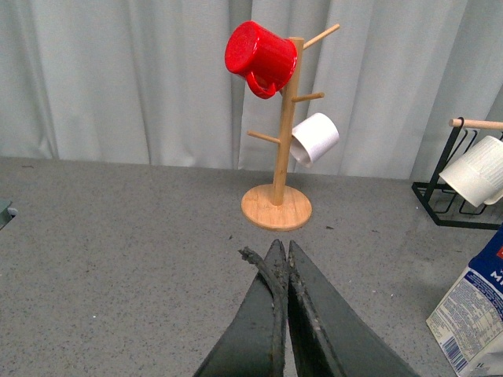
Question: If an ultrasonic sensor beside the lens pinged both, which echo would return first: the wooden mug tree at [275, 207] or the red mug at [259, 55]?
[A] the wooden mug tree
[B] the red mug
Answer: [B]

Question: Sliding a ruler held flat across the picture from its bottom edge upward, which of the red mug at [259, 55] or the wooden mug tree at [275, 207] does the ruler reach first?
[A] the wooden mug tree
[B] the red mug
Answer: [A]

